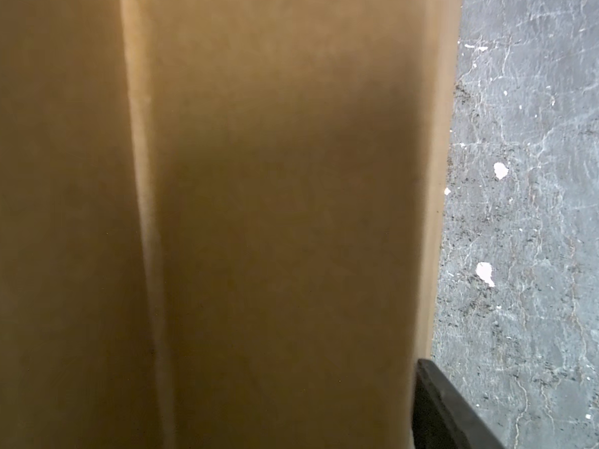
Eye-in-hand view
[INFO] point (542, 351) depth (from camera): 18cm
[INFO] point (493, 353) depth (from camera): 19cm
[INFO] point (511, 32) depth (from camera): 15cm
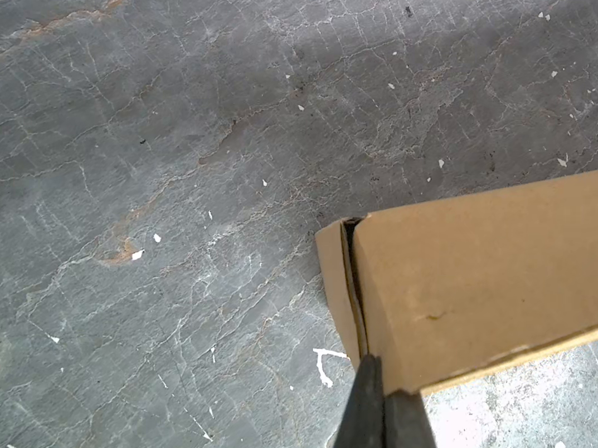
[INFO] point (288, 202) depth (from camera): 27cm
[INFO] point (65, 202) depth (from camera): 27cm
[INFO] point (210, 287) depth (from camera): 27cm
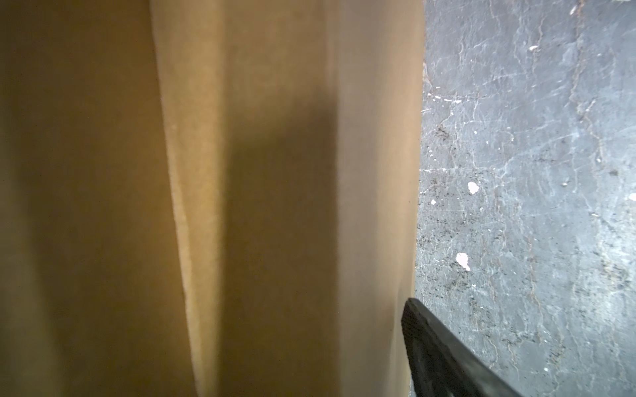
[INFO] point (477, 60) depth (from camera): 15cm
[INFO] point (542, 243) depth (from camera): 14cm
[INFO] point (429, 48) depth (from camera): 16cm
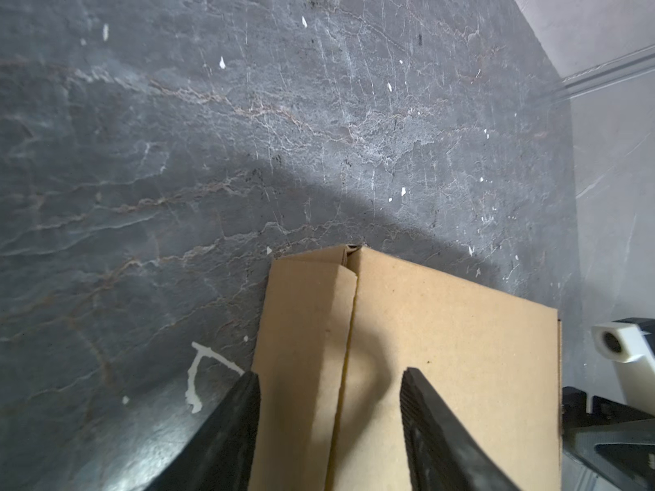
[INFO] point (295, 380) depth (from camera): 10cm
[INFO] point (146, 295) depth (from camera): 10cm
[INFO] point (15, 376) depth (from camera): 8cm
